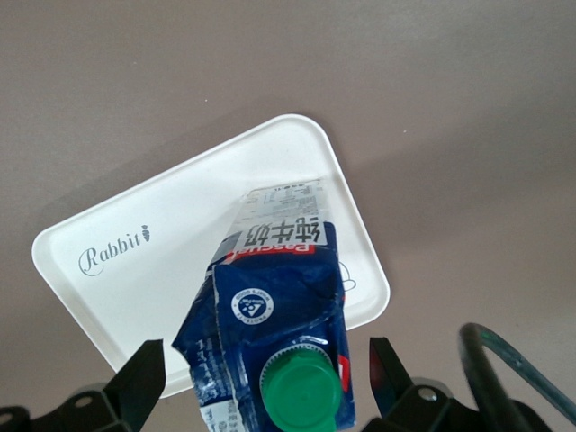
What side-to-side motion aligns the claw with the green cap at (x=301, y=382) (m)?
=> right: 0.014 m
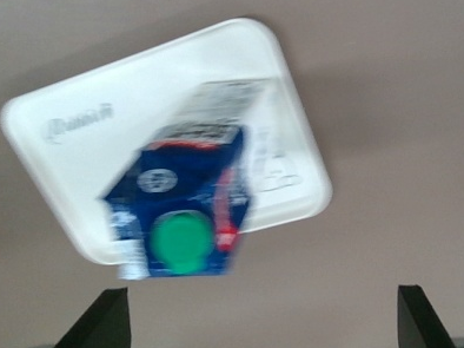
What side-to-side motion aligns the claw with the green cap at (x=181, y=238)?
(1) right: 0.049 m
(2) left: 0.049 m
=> (2) left: 0.049 m
